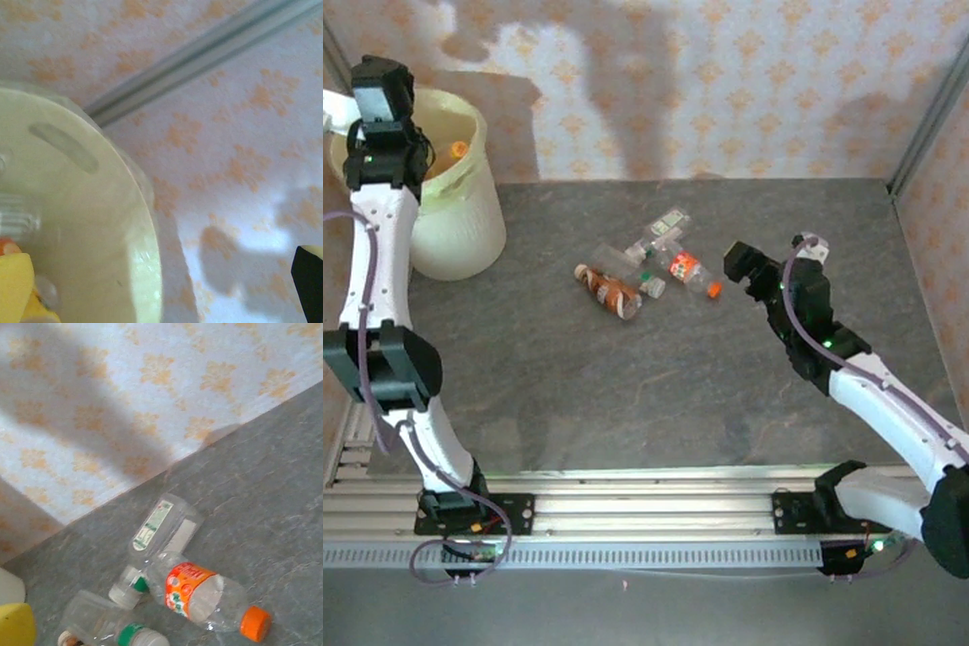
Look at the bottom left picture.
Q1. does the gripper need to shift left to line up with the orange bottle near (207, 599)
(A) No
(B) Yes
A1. A

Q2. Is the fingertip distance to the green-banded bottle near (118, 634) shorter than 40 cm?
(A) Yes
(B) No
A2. A

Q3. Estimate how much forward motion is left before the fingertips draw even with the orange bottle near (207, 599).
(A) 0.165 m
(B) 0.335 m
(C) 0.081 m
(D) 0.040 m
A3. A

